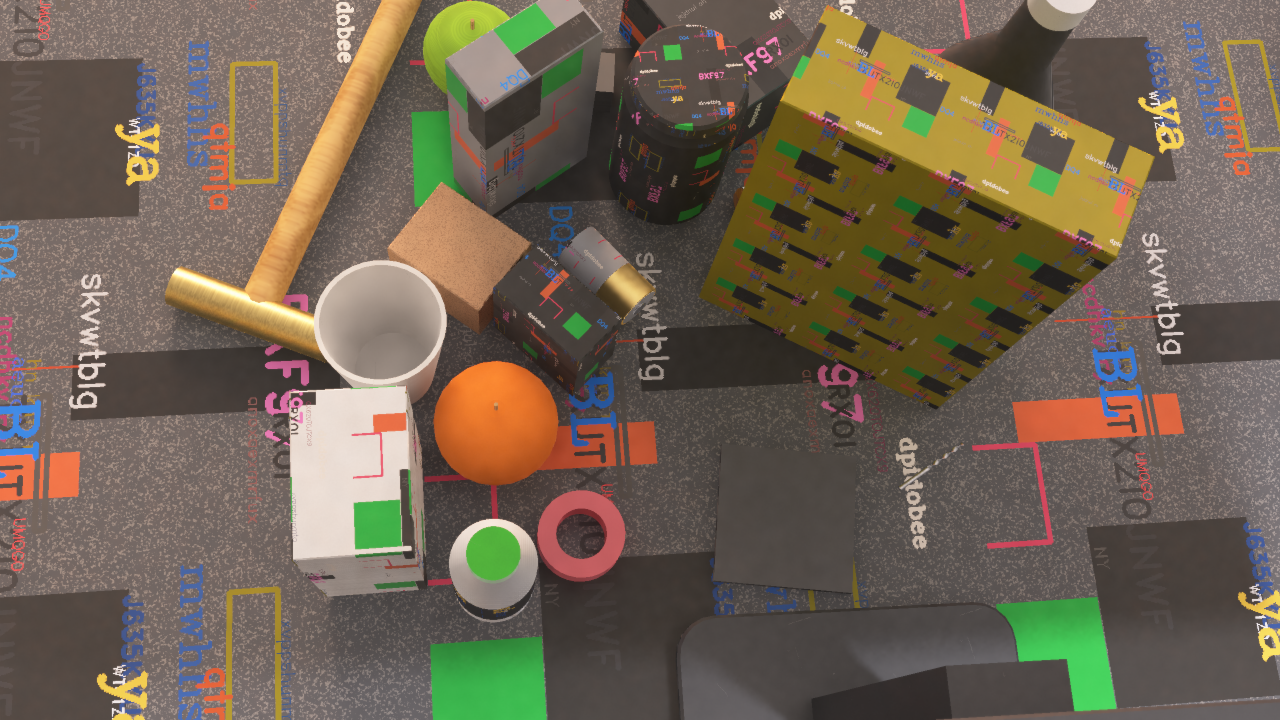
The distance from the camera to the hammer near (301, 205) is 89.8 centimeters.
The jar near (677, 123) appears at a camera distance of 80.8 centimeters.
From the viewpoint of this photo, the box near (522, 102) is 80.1 centimeters away.
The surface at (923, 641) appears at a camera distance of 87.1 centimeters.
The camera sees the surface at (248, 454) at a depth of 87.3 centimeters.
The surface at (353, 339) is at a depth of 87.5 centimeters.
